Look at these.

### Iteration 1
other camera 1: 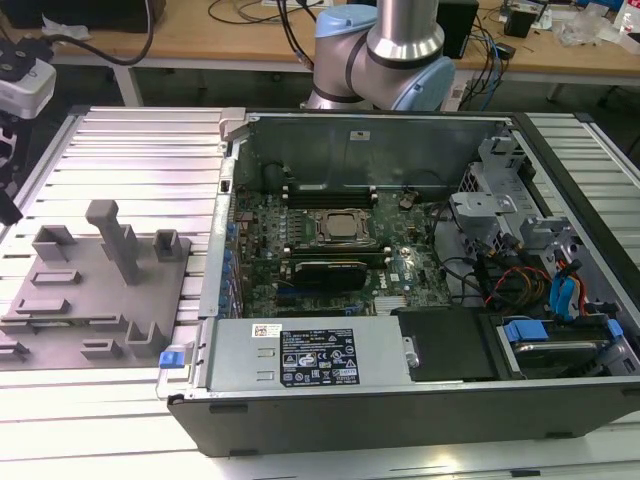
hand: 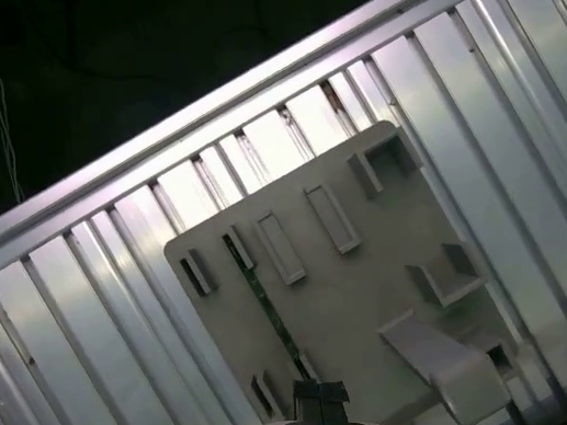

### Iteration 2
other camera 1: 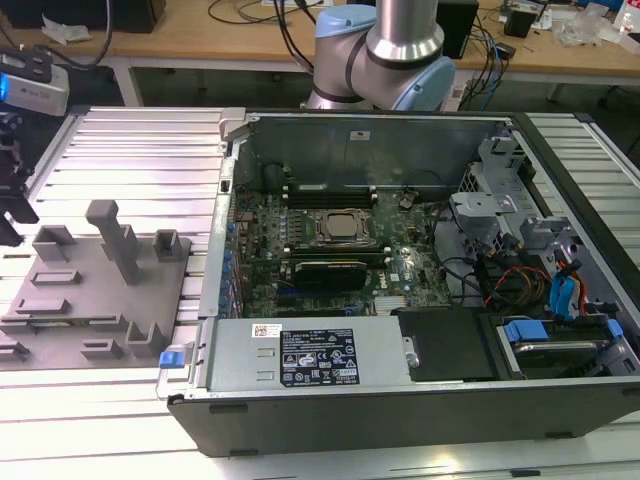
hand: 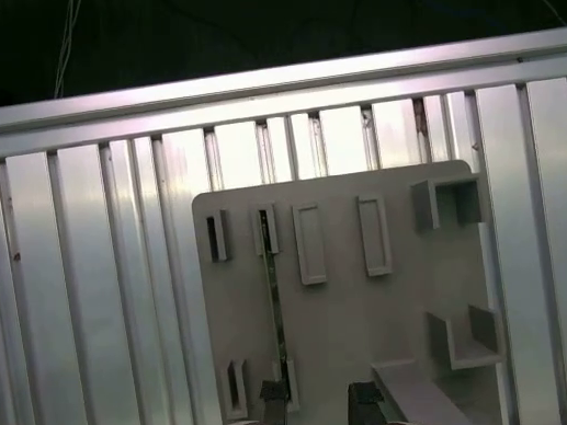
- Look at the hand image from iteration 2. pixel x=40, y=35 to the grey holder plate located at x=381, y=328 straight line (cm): 125
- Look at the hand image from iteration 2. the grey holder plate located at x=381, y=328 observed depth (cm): 31
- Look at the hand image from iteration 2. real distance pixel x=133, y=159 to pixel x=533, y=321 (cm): 33
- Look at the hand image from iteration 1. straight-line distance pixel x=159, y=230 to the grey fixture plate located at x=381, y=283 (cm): 18
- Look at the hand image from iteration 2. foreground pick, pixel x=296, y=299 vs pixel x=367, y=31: pixel x=296, y=299
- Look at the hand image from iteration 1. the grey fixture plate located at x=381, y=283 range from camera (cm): 34
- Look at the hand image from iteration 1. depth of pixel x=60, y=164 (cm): 117
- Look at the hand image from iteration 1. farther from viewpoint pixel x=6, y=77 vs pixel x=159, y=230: pixel x=6, y=77
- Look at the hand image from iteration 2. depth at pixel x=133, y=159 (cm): 33
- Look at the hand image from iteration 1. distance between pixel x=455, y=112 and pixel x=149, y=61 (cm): 102
